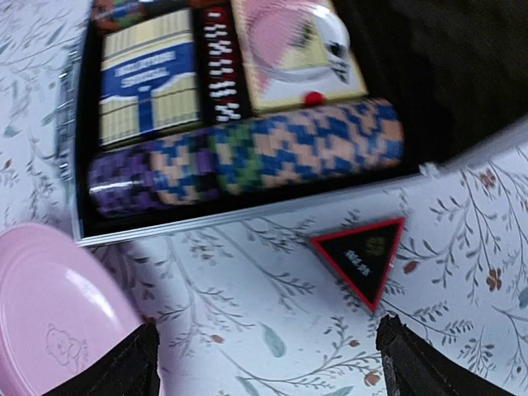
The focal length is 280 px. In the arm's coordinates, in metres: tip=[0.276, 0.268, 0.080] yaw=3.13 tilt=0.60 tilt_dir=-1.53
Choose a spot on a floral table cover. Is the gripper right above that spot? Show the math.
Floral table cover: pixel (253, 317)
Spot straight below the gripper: (273, 301)
Error right in the image ≈ -0.012 m
Error up in the image ≈ -0.011 m
Image right, in the arm's axes = (cos(yaw), sin(yaw)) = (cos(3.13), sin(3.13)) = (-1.000, 0.012)
Image up, in the arm's axes = (-sin(yaw), cos(yaw)) = (-0.012, -1.000)
Move = error right × image right + error up × image up = -0.012 × (-1.000, 0.012) + (-0.011) × (-0.012, -1.000) = (0.012, 0.011) m
Goal = tip + move = (0.276, 0.268) + (0.012, 0.011) = (0.288, 0.279) m
Length of the move = √(0.012² + 0.011²) = 0.016 m
Lined up (within 0.02 m)? 0.016 < 0.02, so yes
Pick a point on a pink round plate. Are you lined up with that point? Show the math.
Pink round plate: pixel (64, 313)
Spot straight below the gripper: (273, 301)
Error right in the image ≈ -0.154 m
Error up in the image ≈ -0.021 m
Image right, in the arm's axes = (cos(yaw), sin(yaw)) = (cos(3.13), sin(3.13)) = (-1.000, 0.012)
Image up, in the arm's axes = (-sin(yaw), cos(yaw)) = (-0.012, -1.000)
Move = error right × image right + error up × image up = -0.154 × (-1.000, 0.012) + (-0.021) × (-0.012, -1.000) = (0.154, 0.019) m
Goal = tip + move = (0.276, 0.268) + (0.154, 0.019) = (0.430, 0.287) m
Length of the move = √(0.154² + 0.019²) = 0.155 m
Lined up (within 0.02 m)? 0.155 ≥ 0.02, so no
